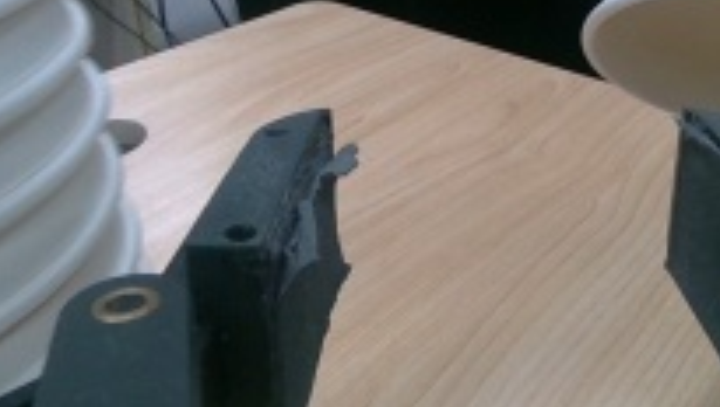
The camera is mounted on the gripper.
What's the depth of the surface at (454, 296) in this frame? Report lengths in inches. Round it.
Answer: 13 inches
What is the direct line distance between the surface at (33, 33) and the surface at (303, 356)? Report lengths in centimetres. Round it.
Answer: 6 centimetres
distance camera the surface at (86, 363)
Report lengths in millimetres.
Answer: 66 millimetres
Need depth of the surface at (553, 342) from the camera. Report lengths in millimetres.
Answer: 297 millimetres
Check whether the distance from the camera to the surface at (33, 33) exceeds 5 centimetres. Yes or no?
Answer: Yes
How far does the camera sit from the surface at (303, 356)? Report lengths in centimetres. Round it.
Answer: 9 centimetres
